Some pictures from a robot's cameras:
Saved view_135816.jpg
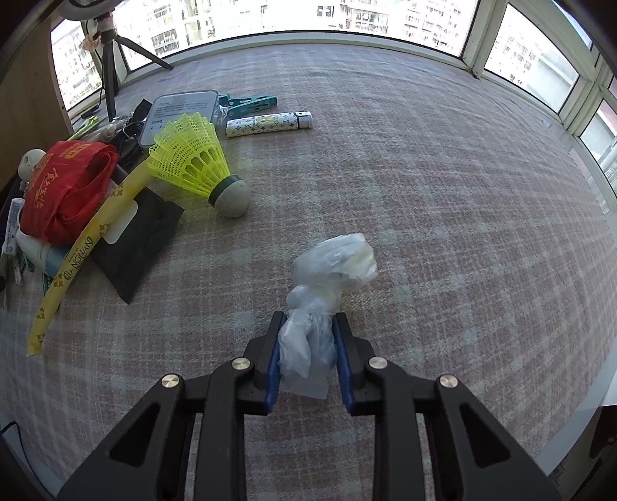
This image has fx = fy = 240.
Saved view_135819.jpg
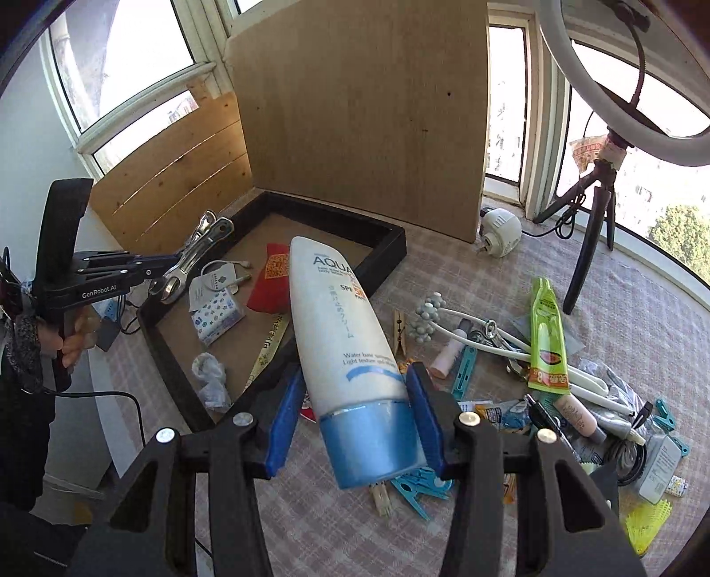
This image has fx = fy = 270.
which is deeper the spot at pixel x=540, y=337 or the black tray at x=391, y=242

black tray at x=391, y=242

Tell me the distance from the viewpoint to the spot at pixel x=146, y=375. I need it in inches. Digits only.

13.5

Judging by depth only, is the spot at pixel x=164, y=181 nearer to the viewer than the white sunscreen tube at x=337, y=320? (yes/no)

No

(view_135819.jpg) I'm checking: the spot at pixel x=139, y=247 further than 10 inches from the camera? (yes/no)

Yes

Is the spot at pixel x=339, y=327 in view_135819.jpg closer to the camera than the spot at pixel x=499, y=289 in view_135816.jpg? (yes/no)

Yes

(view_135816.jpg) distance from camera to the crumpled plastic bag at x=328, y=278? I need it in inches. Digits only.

4.2

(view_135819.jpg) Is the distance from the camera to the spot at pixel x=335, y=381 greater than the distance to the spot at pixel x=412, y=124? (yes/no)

No

